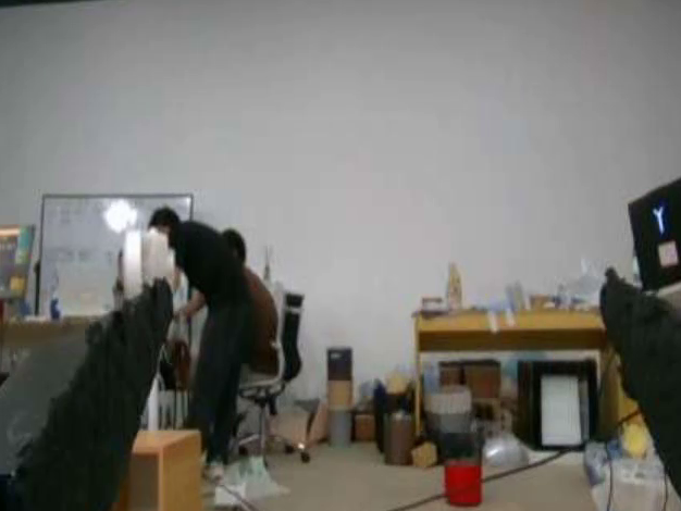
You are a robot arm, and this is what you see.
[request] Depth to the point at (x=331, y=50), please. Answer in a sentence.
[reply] From where the picture was taken, the point at (x=331, y=50) is about 4862 mm away.
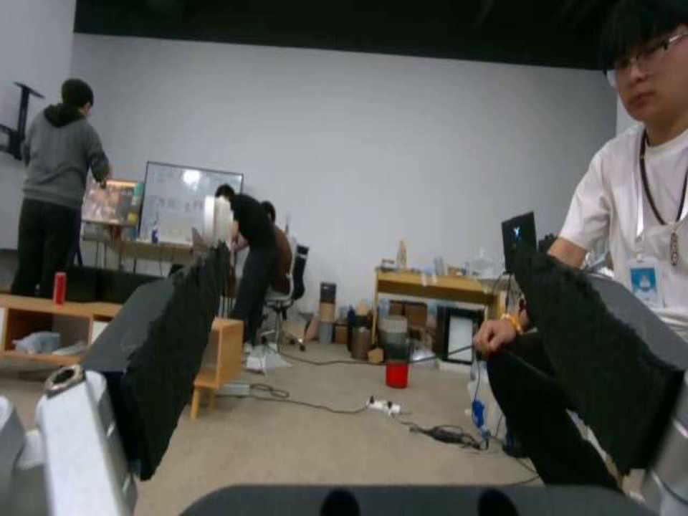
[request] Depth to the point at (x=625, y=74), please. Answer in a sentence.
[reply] From where the picture was taken, the point at (x=625, y=74) is about 854 mm away.
